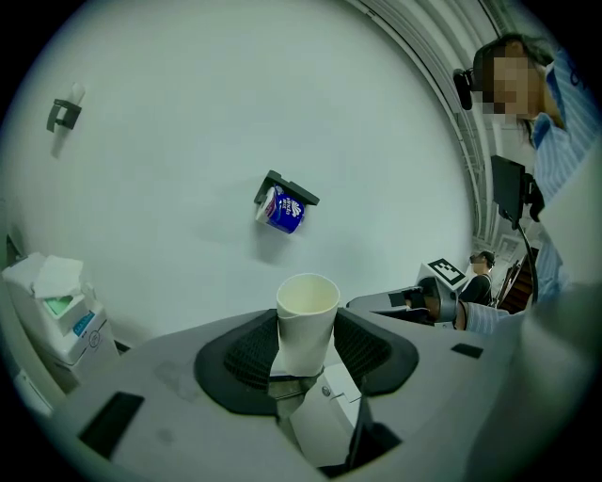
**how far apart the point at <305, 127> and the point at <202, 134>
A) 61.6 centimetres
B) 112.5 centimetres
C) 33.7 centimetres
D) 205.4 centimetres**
C

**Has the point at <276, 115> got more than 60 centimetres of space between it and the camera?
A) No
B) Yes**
A

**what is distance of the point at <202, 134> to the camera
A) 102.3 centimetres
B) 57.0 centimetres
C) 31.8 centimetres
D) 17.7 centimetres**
C

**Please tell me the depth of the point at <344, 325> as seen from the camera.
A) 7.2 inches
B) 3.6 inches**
B

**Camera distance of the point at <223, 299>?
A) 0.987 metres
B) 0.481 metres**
B

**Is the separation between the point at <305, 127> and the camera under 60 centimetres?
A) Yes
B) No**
A

